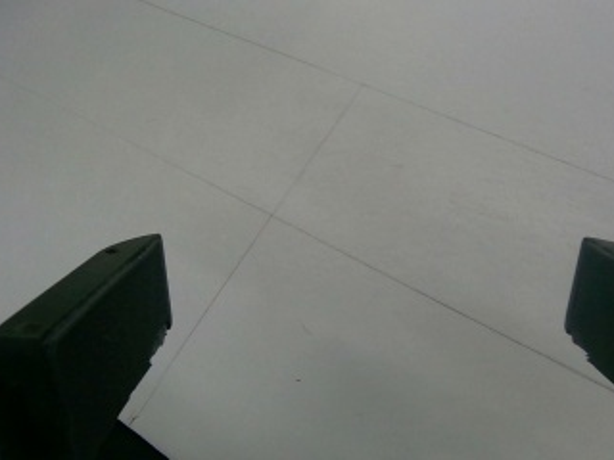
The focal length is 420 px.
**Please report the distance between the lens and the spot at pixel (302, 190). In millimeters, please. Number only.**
208

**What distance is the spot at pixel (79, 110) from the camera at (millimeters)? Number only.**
248

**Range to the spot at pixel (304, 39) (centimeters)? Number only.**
25.0

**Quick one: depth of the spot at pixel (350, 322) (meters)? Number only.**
0.179

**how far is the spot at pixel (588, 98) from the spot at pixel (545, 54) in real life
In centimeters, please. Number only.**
3.5

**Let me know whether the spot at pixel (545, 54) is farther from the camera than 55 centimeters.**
nope

